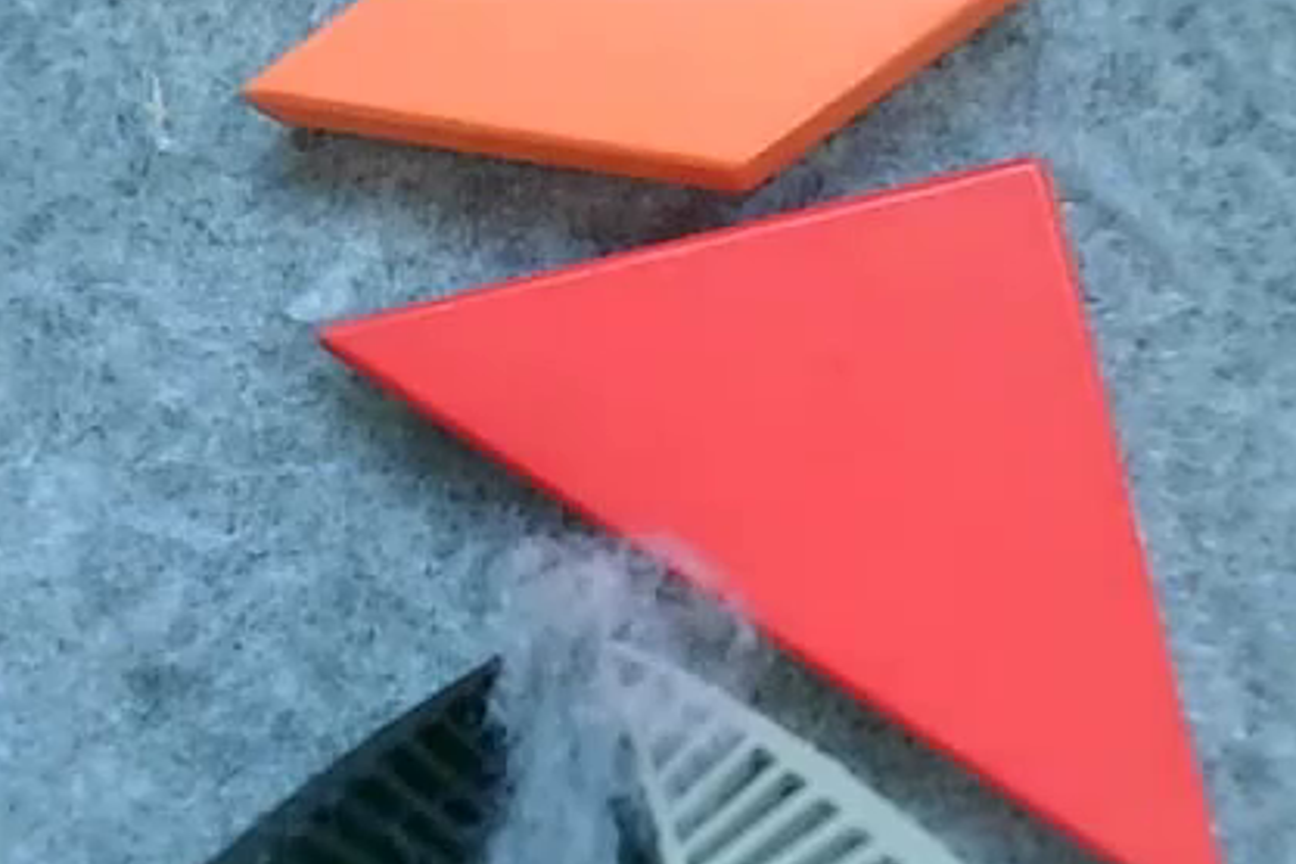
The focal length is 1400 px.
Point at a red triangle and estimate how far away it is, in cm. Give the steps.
Pixel: (837, 405)
Opposite edges: (771, 632), (1052, 202)
Size in pixels = sqrt((1052 - 771)**2 + (632 - 202)**2) = 514 px
Actual size ~ 4.4 cm
Depth = focal length * actual size / size in pixels = 1400 * 4.4 / 514 = 12.0 cm
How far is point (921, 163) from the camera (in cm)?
13.1
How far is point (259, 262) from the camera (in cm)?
13.9
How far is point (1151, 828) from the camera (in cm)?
11.7
